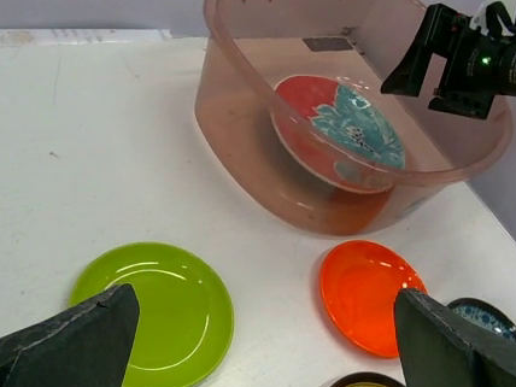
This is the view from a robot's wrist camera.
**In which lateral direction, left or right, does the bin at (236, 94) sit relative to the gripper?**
left

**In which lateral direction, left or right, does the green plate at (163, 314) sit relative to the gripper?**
left

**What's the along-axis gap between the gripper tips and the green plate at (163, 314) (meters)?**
about 0.152 m

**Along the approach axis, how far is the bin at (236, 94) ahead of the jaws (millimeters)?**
about 376 mm

